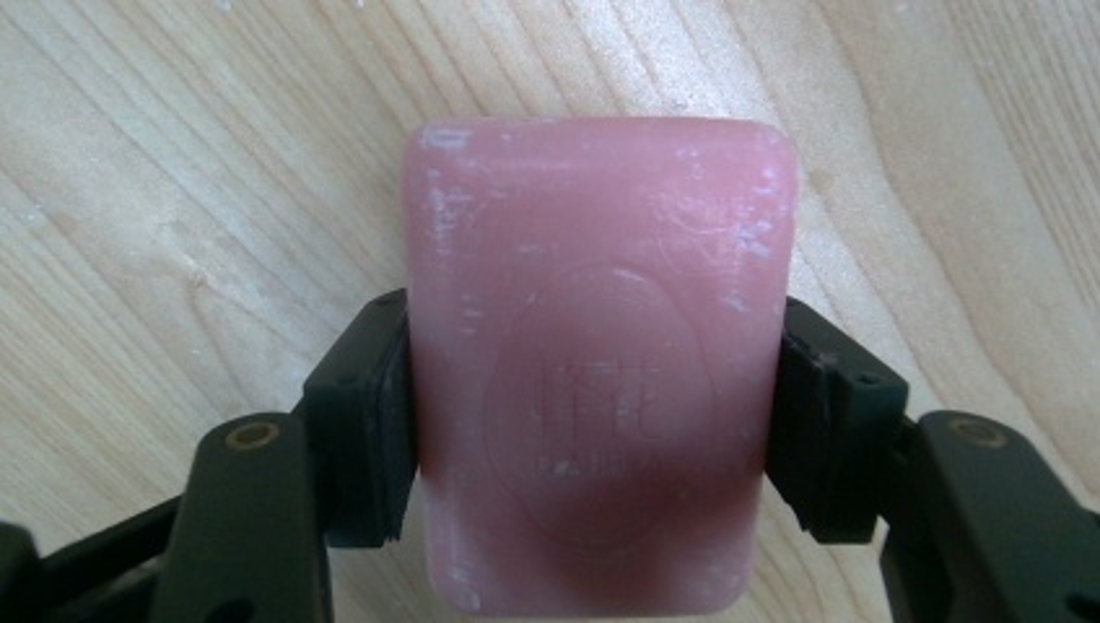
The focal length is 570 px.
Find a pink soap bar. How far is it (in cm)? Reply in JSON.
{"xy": [597, 227], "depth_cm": 6.3}
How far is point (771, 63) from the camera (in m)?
0.095
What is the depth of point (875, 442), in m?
0.067
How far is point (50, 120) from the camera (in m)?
0.094
